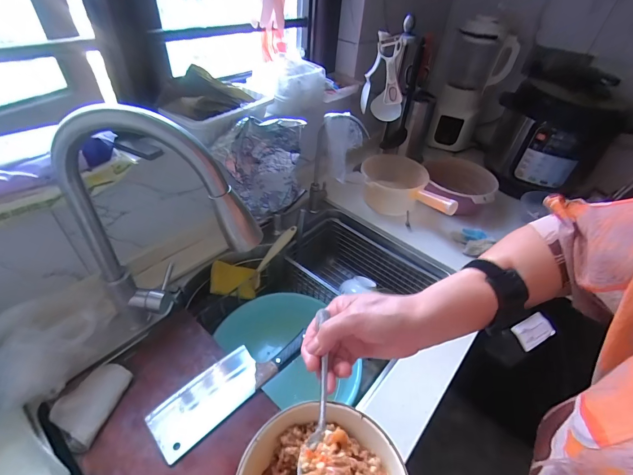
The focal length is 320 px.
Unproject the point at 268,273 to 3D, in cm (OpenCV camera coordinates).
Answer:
(-12.8, 9.6, 84.4)

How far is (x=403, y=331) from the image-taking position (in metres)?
0.301

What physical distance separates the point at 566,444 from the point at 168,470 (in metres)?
0.481

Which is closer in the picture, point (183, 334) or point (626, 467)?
point (626, 467)

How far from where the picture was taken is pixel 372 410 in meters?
0.522

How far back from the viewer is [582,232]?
0.334m

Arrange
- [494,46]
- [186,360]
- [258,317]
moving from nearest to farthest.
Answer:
[186,360] < [258,317] < [494,46]

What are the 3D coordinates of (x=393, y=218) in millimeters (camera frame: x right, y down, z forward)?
(211, -53, 878)

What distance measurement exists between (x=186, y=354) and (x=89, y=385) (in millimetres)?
147

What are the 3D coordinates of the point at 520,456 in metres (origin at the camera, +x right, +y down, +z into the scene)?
(0.715, 0.770, 1.118)

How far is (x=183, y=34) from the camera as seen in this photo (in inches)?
25.99

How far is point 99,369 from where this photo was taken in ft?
1.752

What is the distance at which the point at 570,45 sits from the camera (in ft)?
3.717

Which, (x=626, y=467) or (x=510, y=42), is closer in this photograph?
(x=626, y=467)

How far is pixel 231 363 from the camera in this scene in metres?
0.549

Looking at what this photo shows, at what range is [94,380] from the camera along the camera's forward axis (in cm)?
51.7

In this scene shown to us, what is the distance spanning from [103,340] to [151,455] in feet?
0.742

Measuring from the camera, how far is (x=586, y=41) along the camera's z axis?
3.733 ft

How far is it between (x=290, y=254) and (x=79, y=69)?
0.608 meters

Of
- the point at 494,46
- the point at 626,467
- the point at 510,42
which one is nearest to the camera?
the point at 626,467

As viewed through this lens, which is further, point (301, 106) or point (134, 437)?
point (301, 106)

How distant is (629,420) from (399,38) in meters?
0.800

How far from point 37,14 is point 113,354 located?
64.1 cm
